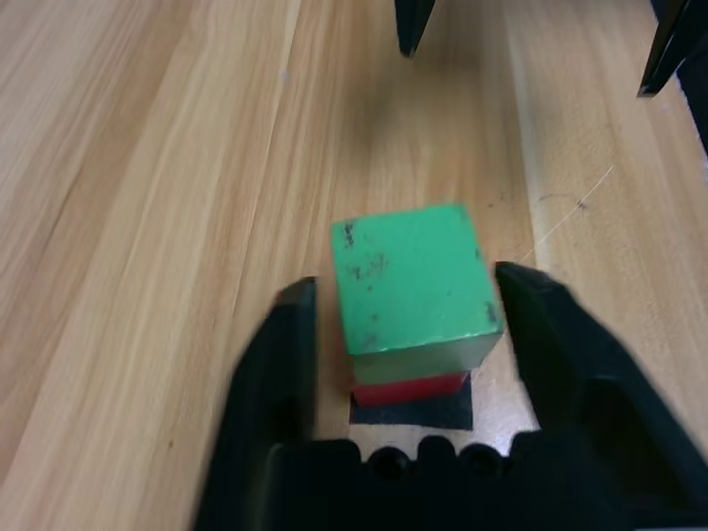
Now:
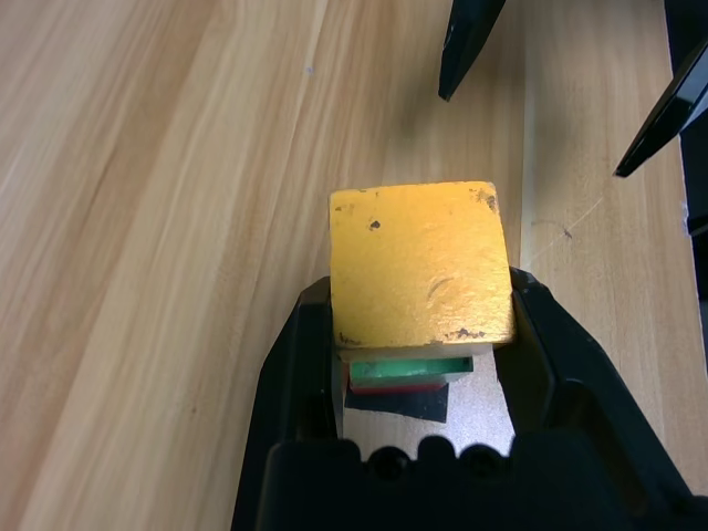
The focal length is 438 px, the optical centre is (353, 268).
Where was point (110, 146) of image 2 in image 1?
[75, 167]
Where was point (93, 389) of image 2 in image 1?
[50, 432]
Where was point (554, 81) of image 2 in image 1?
[541, 58]
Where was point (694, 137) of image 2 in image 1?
[701, 95]
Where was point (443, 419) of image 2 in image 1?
[469, 427]
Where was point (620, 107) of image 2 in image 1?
[614, 76]
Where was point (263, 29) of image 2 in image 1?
[234, 42]
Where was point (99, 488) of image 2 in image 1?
out of view
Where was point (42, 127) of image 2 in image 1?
[3, 156]
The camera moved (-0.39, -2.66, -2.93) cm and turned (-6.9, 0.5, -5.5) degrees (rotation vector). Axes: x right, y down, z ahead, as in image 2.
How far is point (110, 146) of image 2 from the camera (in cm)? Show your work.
In image 1: (75, 167)
Lens distortion: small
With the camera's turn undone = (75, 167) rotated by (6.9, -0.5, 5.5) degrees = (72, 81)
Disparity in y = 81 − 146 = -65 px
Pixels from centre = 81 − 268 = -187 px
Depth = (focal length × move down − pixels from centre × move ahead) ÷ disparity = (438 × (-2.66) − (-187) × (-2.93)) ÷ (-65) = (-1165.08 − 547.91) ÷ (-65) = -1712.99 ÷ (-65) = 26.4 cm
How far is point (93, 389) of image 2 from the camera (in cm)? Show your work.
In image 1: (50, 432)
Lens distortion: small
With the camera's turn undone = (50, 432) rotated by (6.9, -0.5, 5.5) degrees = (43, 346)
Disparity in x = 43 − 93 = -50 px
Pixels from centre = 43 − 353 = -310 px
Depth = (focal length × move right − pixels from centre × move ahead) ÷ disparity = (438 × (-0.39) − (-310) × (-2.93)) ÷ (-50) = (-170.82 − 908.3) ÷ (-50) = -1079.12 ÷ (-50) = 21.6 cm
